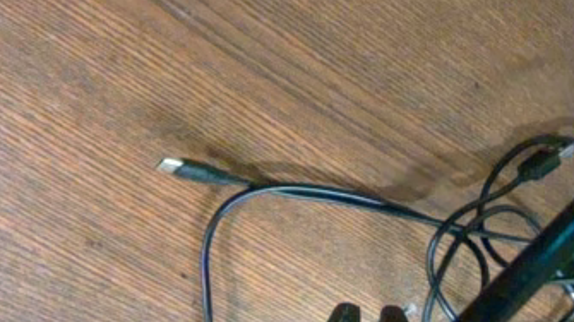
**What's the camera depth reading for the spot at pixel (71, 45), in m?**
0.237 meters

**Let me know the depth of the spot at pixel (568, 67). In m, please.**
0.266 meters

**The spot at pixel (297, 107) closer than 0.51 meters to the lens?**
yes

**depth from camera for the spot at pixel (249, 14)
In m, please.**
0.245 meters

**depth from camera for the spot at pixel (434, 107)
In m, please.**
0.259 meters

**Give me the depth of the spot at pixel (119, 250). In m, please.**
0.248 meters

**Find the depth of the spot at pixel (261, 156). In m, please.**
0.251 meters

